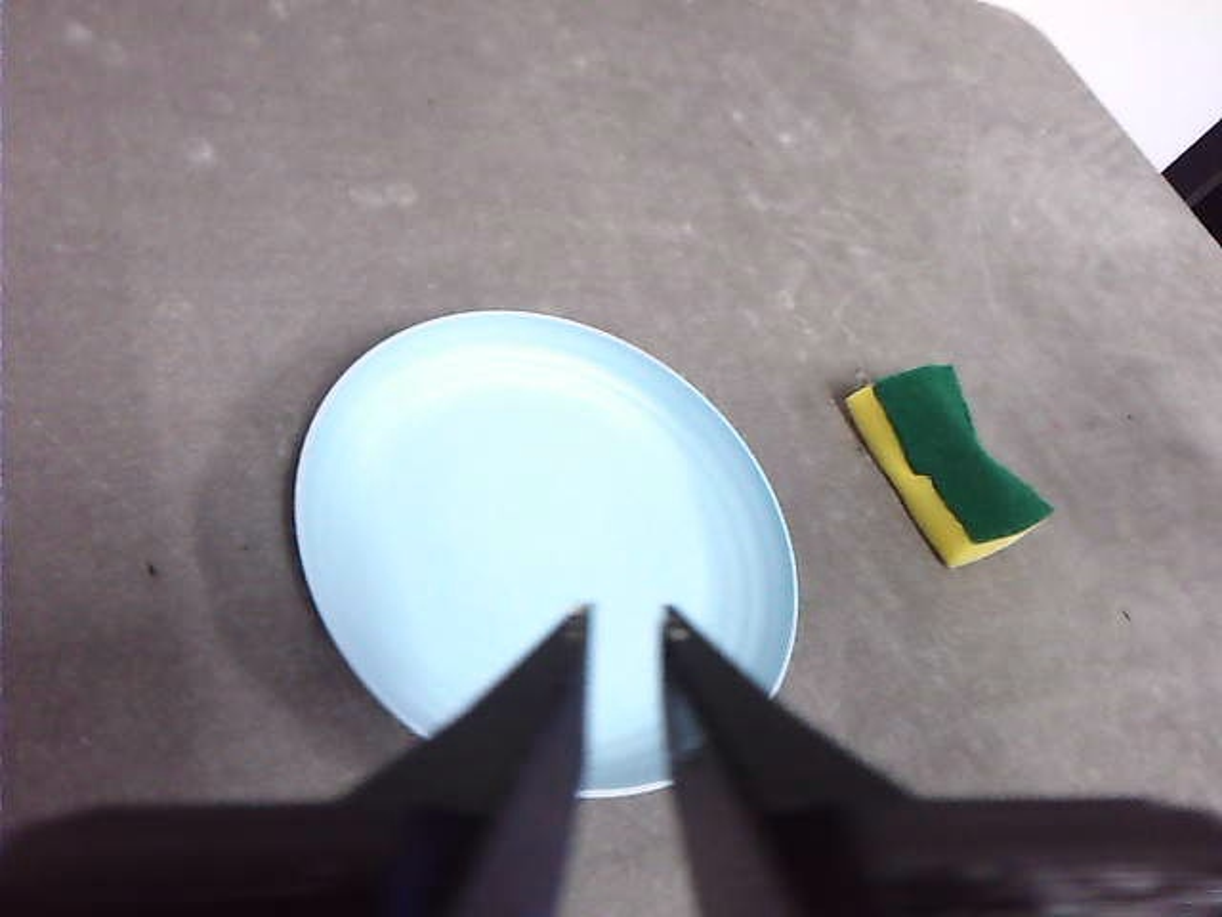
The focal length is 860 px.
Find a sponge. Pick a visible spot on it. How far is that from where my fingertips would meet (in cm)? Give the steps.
Where the fingertips would meet: at (625, 635), depth ≈ 13.3 cm
Sponge: at (965, 501), depth ≈ 44.3 cm
Forward = object depth - fingertip depth = 44.3 - 13.3 = 31.0 cm
Right of the fingertips ≈ 17.3 cm
Down from the fingertips ≈ -0.6 cm
Straight-line distance = √(forward² + right² + down²) = √(31.0² + 17.3² + (-0.6)²) = 35.5 cm
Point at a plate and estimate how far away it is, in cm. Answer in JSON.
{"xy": [506, 469], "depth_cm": 35.8}
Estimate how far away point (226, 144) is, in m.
0.389
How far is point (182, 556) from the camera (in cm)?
28.5
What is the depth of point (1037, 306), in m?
0.653
